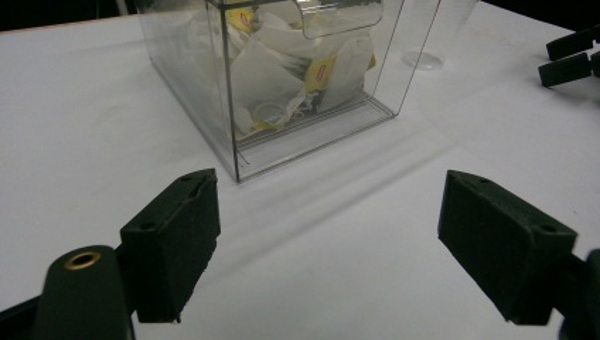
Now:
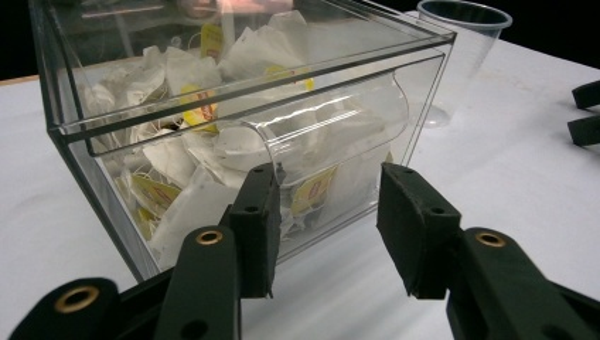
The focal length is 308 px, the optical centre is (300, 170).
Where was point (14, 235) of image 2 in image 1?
[108, 130]
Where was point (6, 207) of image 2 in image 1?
[94, 113]
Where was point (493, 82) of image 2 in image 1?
[481, 39]
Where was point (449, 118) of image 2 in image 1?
[441, 64]
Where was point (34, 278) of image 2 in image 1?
[132, 155]
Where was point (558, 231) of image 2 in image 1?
[521, 140]
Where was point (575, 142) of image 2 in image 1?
[543, 83]
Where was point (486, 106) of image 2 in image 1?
[473, 56]
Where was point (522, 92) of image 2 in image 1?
[505, 47]
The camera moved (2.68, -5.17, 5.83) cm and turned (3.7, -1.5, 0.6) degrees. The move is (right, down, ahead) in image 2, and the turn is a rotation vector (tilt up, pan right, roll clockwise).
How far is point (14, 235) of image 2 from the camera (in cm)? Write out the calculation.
Match in image 1: (108, 130)
Lens distortion: small
With the camera's turn undone = (108, 130) rotated by (-3.7, 1.5, -0.6) degrees = (120, 152)
Parallax in x = 120 - 14 = 106 px
Pixels from centre = 120 - 300 = -180 px
Depth = (focal length × move right - pixels from centre × move ahead) / parallax = (308 × 2.68 - (-180) × 5.83) / 106 = (825.44 - (-1049.4)) / 106 = 1874.84 / 106 = 17.7 cm
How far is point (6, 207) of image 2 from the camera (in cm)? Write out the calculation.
Match in image 1: (94, 113)
Lens distortion: small
With the camera's turn undone = (94, 113) rotated by (-3.7, 1.5, -0.6) degrees = (107, 136)
Parallax in x = 107 - 6 = 101 px
Pixels from centre = 107 - 300 = -193 px
Depth = (focal length × move right - pixels from centre × move ahead) / parallax = (308 × 2.68 - (-193) × 5.83) / 101 = (825.44 - (-1125.19)) / 101 = 1950.63 / 101 = 19.3 cm
